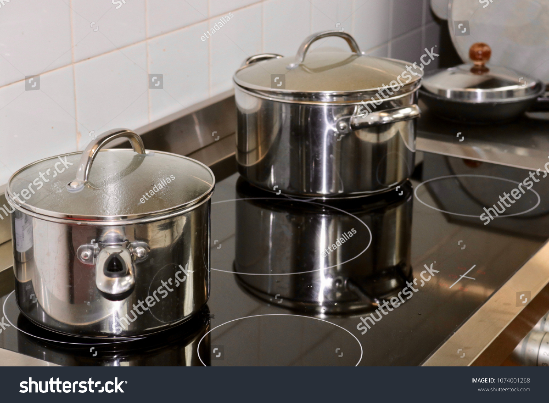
Input: the large stainless steel pot at <111, 239> how wide
Give it in meters.
Output: My estimate is 0.24 meters.
Input: From the camera, how far is the large stainless steel pot at <111, 239>, in meters?
Output: Estimated at 1.21 meters.
Input: What length does the glass lid with condensation at <111, 185> have, in meters?
Output: I'd say 0.25 meters.
